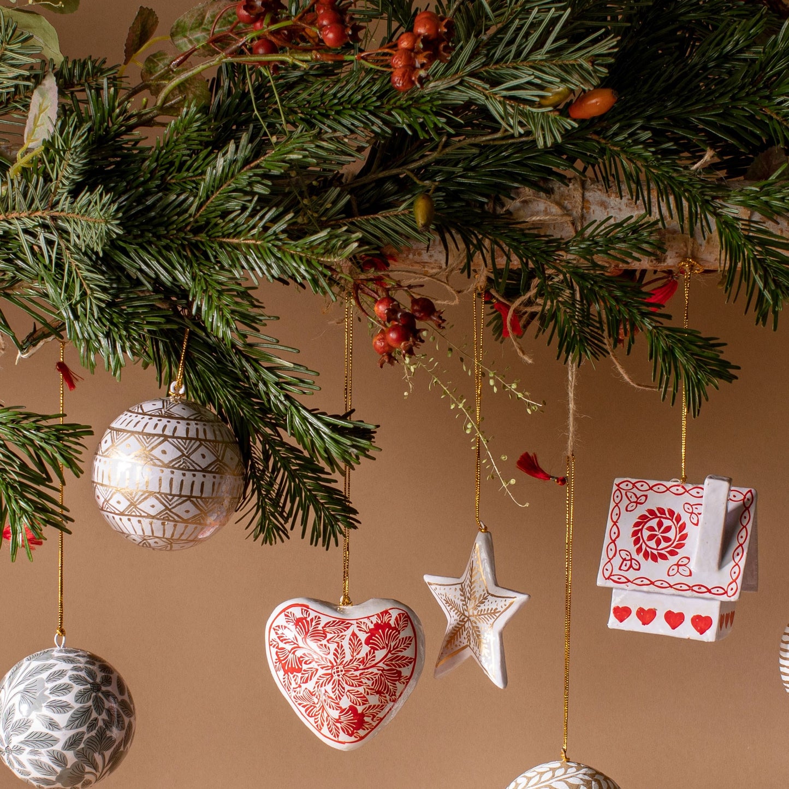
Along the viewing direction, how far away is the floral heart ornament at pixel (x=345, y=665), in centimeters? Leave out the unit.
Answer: 60.2
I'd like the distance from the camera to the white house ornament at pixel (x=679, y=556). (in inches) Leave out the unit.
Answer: 22.9
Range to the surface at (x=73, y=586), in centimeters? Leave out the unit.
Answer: 83.2
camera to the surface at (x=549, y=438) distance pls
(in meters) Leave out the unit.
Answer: 0.818
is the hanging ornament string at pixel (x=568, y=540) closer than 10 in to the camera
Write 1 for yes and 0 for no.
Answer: 0
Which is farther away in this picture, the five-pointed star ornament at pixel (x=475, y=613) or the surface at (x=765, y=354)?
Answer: surface at (x=765, y=354)
